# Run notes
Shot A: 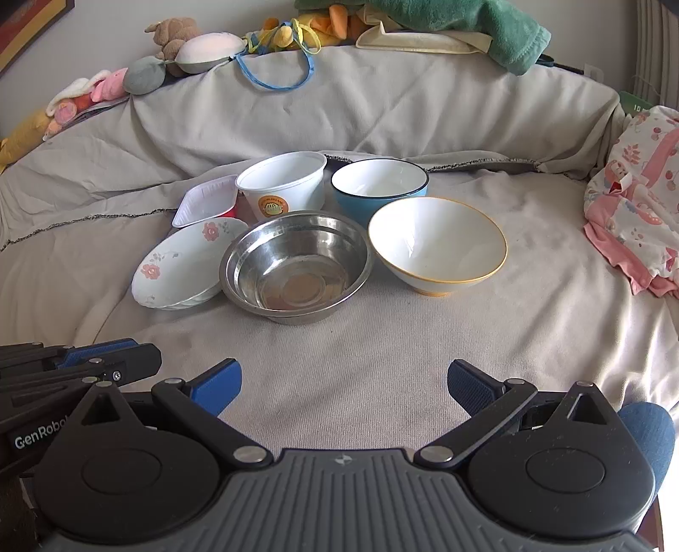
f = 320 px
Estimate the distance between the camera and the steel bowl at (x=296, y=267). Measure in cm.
39.5

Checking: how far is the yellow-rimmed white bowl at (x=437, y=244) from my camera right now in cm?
37.8

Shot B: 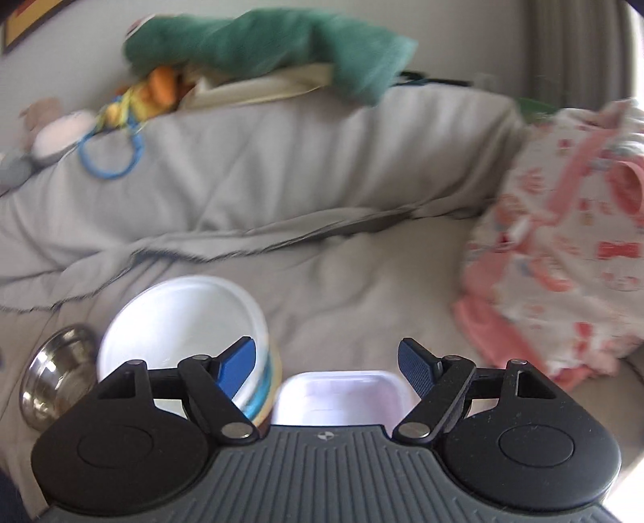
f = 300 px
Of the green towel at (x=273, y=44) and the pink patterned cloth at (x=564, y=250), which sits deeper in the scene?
green towel

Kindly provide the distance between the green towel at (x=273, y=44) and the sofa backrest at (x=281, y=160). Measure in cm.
22.1

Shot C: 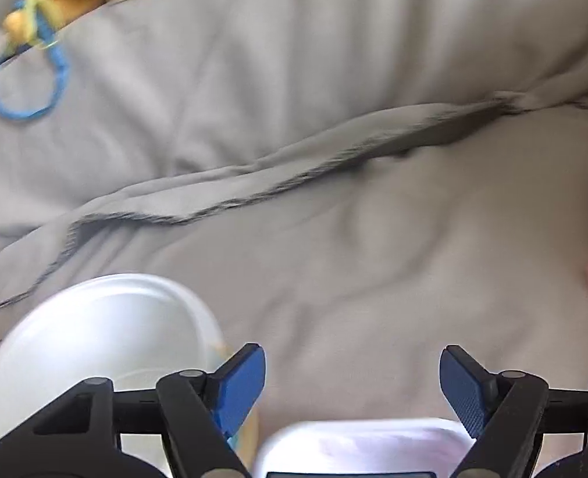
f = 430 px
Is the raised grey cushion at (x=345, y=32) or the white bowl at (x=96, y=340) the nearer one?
white bowl

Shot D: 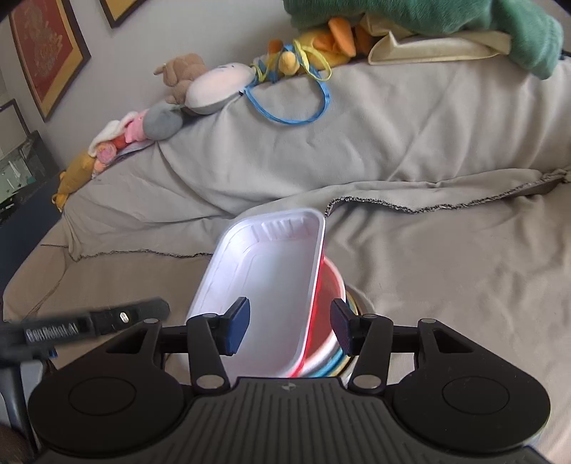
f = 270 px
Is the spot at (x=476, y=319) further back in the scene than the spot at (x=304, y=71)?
No.

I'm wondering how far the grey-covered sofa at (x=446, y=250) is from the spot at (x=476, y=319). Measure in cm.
12.7

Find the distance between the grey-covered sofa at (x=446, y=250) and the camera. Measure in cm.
35.7

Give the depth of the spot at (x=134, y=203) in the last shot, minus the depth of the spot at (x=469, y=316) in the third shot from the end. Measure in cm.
47.2

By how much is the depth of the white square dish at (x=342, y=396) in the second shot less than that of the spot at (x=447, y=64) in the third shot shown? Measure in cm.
16.3

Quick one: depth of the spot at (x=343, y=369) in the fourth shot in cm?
23.7

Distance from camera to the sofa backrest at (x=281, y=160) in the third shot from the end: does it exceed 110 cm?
No.

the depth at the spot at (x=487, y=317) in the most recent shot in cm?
25.4

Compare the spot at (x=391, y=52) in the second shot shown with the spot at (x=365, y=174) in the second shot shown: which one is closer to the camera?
spot at (x=391, y=52) in the second shot shown

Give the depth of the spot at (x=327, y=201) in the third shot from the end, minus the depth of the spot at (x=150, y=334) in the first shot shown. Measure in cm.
23.2

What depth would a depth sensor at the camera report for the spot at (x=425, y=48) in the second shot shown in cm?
62.4

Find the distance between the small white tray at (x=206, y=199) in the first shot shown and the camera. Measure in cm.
57.9

